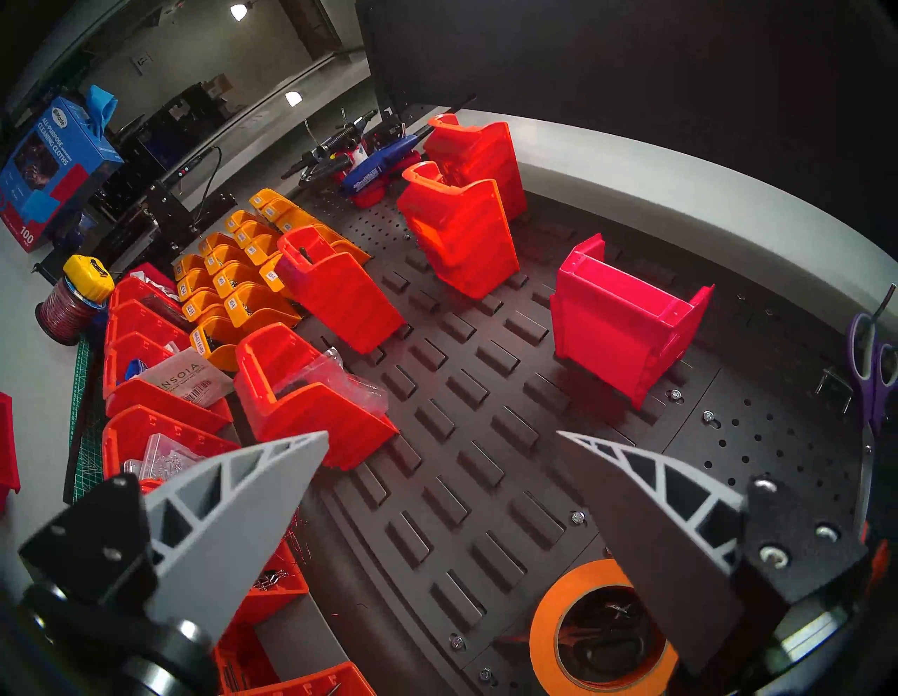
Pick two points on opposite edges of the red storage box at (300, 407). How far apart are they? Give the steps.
Actual size ≈ 17.5 cm
Endpoints: (237, 346), (358, 464)
Size in the image = √((358 - 237)² + (464 - 346)²) = 169 px
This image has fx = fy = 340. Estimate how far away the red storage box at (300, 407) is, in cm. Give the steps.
Distance = focal length · actual size / size in the image = 340 · 17.5 / 169 = 35.2 cm
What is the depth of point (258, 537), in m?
0.074
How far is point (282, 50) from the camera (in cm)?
349.9
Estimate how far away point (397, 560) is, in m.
0.317
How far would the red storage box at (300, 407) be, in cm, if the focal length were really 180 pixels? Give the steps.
Distance = focal length · actual size / size in the image = 180 · 17.5 / 169 = 18.6 cm
